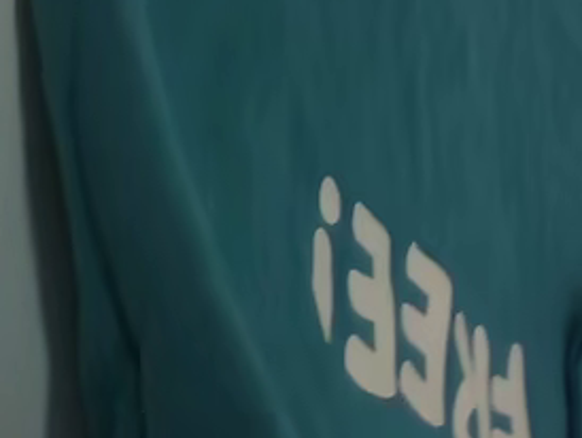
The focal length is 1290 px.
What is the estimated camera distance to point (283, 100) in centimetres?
33.5

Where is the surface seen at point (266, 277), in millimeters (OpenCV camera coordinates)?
(-6, 14, 312)

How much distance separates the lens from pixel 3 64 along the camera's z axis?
23.8 cm

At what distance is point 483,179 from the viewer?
48.8 centimetres

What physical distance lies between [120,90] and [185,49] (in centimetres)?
4.6

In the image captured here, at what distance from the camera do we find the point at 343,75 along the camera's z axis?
1.255ft

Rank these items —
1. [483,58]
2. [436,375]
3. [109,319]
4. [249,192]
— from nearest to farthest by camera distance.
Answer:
1. [109,319]
2. [249,192]
3. [436,375]
4. [483,58]

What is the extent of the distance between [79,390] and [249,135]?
9.3 centimetres

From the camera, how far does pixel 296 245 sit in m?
0.332

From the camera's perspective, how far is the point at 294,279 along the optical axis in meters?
0.327

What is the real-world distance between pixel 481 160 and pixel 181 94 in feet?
0.751

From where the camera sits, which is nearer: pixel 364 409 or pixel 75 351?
pixel 75 351

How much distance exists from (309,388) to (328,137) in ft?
0.252

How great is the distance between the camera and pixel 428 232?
1.400 ft

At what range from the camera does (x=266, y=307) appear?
0.309 metres

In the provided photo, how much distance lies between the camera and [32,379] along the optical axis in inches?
9.07

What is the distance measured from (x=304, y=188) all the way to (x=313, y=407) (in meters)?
0.058

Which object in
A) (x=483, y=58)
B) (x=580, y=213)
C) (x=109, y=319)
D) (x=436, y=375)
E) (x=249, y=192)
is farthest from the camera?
(x=580, y=213)

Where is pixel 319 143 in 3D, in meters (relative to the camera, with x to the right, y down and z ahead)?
(0.008, -0.021, 0.358)

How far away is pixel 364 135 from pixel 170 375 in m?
0.172

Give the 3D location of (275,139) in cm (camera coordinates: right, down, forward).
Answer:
(-0.4, -2.0, 32.8)

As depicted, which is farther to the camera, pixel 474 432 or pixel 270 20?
pixel 474 432

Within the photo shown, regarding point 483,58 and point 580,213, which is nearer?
point 483,58
